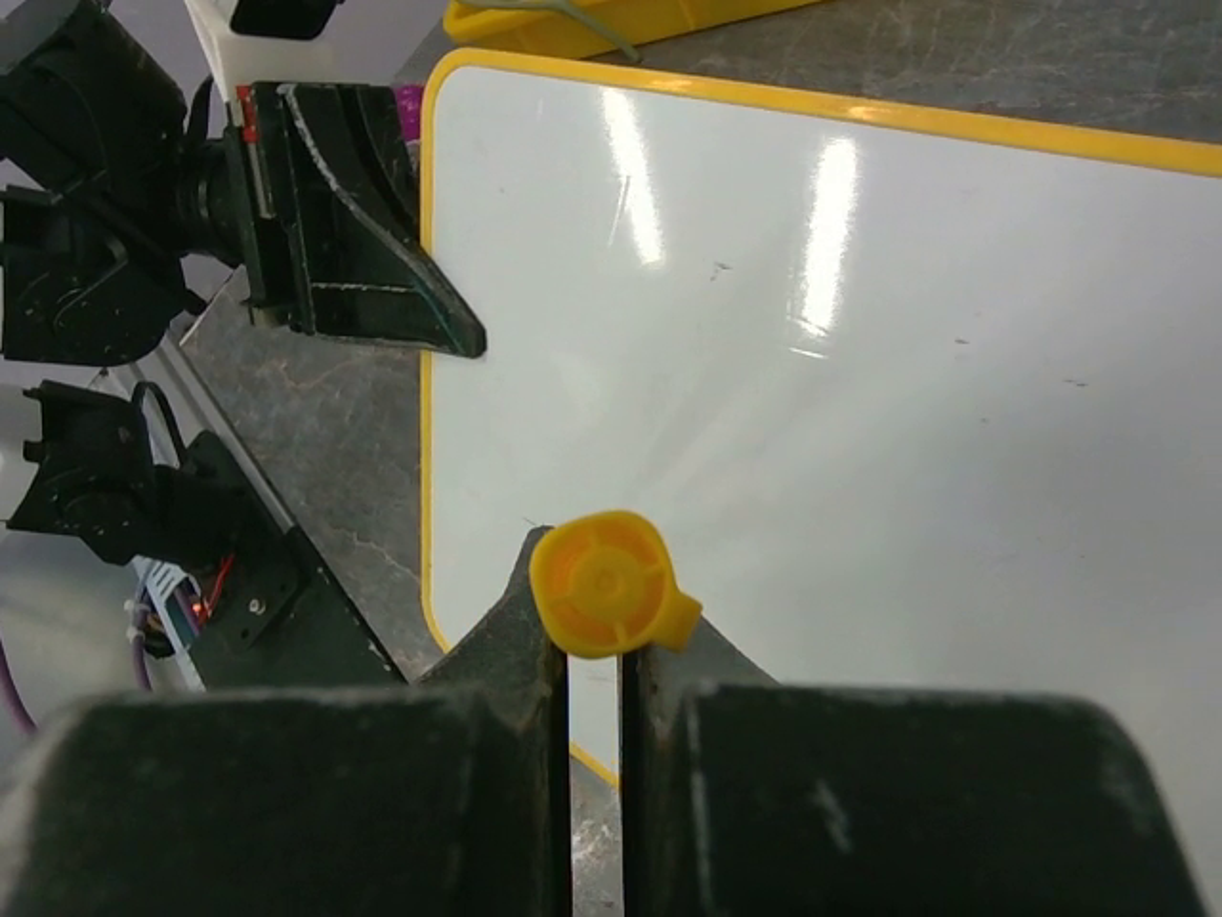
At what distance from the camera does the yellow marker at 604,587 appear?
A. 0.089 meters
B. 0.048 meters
A
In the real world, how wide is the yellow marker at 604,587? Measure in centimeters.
1.7 centimeters
